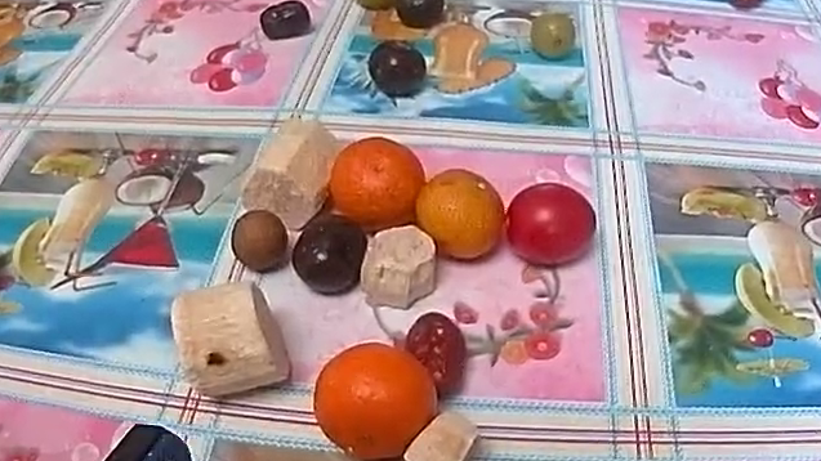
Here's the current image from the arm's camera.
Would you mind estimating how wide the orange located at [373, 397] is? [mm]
32
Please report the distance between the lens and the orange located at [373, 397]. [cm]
21.1
